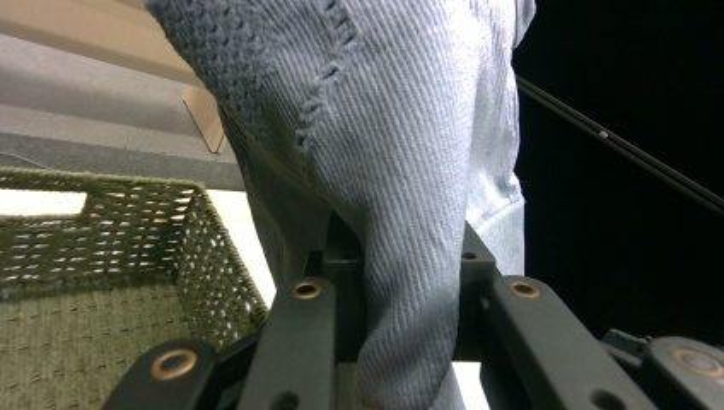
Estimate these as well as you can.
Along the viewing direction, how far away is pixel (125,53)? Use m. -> approx. 1.425 meters
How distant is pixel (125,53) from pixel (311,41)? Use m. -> approx. 1.716 meters
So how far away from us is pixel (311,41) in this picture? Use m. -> approx. 0.074 meters
